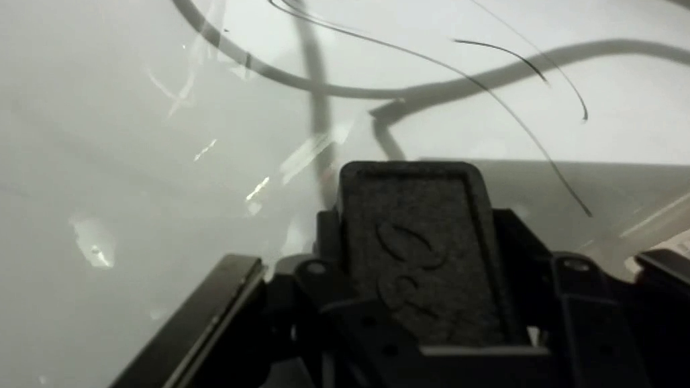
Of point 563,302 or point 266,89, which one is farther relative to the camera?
point 266,89

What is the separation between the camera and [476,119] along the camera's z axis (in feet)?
0.894

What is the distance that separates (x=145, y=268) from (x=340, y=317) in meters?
0.097

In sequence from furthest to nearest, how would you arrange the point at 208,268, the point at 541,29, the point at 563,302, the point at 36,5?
the point at 541,29, the point at 36,5, the point at 208,268, the point at 563,302

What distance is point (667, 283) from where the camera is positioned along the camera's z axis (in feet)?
0.384

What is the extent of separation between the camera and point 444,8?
0.337 meters

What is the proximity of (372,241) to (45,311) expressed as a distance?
10.2cm

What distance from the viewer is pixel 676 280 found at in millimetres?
116

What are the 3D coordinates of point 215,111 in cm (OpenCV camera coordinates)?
(-5.8, -3.7, 21.7)

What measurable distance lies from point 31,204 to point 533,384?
16.4 cm

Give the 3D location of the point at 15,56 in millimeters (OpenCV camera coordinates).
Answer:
(-137, -57, 201)

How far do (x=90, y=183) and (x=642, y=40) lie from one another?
0.423 m

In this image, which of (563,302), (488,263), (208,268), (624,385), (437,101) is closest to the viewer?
(624,385)

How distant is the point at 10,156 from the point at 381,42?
0.647 ft

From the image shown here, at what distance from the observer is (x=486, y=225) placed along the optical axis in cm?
15.0

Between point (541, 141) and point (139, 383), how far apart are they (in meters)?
0.251

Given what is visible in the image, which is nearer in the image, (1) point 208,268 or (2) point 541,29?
(1) point 208,268

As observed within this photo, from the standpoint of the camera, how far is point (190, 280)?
0.169m

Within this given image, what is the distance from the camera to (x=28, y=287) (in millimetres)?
151

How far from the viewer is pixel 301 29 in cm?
27.2

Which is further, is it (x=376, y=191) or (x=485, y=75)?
(x=485, y=75)

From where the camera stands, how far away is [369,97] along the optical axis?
25.5 centimetres

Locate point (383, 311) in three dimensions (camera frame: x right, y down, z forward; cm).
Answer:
(0.8, 2.4, 9.9)
